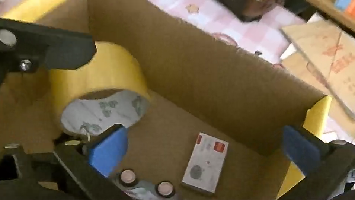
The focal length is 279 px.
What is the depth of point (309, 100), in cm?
20.1
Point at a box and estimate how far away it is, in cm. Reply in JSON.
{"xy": [190, 64], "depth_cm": 23.8}
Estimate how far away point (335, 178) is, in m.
0.066
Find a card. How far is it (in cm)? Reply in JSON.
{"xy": [205, 164], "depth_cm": 24.1}
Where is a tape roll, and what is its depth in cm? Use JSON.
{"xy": [116, 64], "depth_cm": 21.4}
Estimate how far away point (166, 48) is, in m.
0.240
